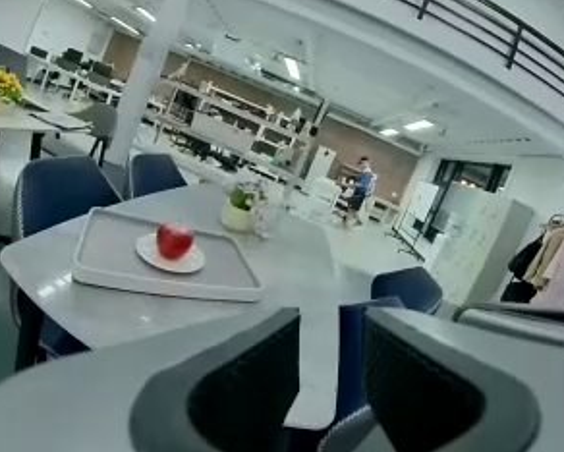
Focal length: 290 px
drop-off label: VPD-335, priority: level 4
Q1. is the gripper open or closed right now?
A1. it's open

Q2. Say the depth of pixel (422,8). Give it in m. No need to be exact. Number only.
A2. 2.4

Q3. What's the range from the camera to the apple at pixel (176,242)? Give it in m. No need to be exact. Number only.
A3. 0.6

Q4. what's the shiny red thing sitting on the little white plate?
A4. it's a red apple.

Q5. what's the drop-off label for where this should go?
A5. the drop-off label is VPD-335.

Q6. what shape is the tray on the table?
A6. it's rectangular with rounded corners.

